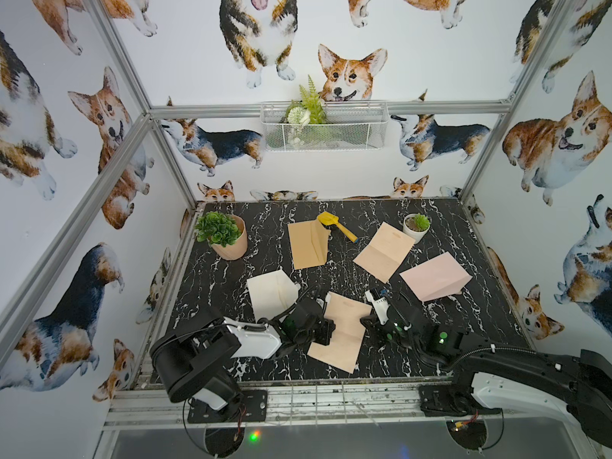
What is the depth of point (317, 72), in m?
0.878
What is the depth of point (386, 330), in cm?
71.0
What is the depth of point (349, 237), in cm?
110.3
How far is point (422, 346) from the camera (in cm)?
61.5
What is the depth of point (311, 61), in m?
0.855
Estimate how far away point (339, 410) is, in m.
0.750
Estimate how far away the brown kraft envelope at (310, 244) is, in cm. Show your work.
Edge pixels: (291, 246), (329, 241)
Physical span ≈ 14.9 cm
Span in pixels = √((329 − 291)² + (246 − 241)²) = 38 px
Focal length ≈ 290 px
Depth = focal length × physical span ÷ span in pixels = 290 × 14.9 ÷ 38 = 113.7 cm
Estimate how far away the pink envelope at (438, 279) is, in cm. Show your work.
Edge pixels: (429, 260), (447, 298)
Physical span ≈ 14.6 cm
Span in pixels = √((447 − 429)² + (298 − 260)²) = 42 px
Depth = focal length × physical span ÷ span in pixels = 290 × 14.6 ÷ 42 = 100.8 cm
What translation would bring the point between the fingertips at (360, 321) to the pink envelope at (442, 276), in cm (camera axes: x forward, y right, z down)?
19.5, 32.0, -9.4
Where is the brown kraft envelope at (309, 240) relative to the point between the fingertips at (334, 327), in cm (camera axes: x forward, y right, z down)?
22.2, -8.4, -26.1
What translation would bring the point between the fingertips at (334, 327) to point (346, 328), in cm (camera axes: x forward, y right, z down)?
0.6, 3.7, 0.3
